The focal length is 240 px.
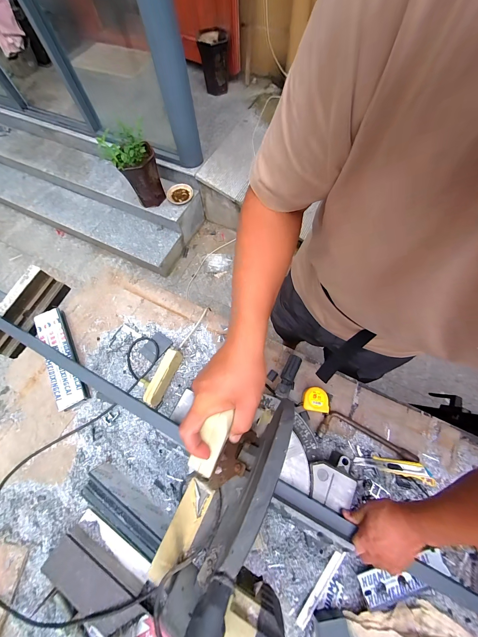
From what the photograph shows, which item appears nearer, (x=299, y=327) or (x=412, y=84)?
(x=412, y=84)

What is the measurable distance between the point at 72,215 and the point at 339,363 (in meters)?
2.107

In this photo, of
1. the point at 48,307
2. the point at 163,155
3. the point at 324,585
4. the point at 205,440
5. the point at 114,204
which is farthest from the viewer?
the point at 114,204

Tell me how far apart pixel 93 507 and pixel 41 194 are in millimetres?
2268

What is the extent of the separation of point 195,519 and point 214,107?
230.8cm

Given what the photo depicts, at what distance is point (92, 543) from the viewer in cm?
56.3

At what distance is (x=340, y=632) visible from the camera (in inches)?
19.43

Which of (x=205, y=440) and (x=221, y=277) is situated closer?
(x=205, y=440)

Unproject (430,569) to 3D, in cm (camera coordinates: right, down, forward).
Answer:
(39.9, 52.4, 49.3)

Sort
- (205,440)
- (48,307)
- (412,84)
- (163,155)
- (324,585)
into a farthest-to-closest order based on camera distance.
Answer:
(163,155)
(48,307)
(324,585)
(205,440)
(412,84)

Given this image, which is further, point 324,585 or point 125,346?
point 125,346

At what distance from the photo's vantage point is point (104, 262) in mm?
1739

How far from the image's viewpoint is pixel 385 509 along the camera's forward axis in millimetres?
494

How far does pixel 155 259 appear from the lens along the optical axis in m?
1.547

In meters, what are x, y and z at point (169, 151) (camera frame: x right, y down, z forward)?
(-0.456, -1.097, 1.555)

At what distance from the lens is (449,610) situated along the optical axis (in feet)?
1.787

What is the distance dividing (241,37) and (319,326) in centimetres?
238.6

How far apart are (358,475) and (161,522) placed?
510mm

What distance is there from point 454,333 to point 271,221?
0.252 meters

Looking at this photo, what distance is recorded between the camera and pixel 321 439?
648 mm

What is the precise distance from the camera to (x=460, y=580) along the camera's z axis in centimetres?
54.9

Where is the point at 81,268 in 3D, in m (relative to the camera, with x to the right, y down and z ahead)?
(-1.151, -0.363, 1.726)

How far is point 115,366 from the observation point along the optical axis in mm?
739
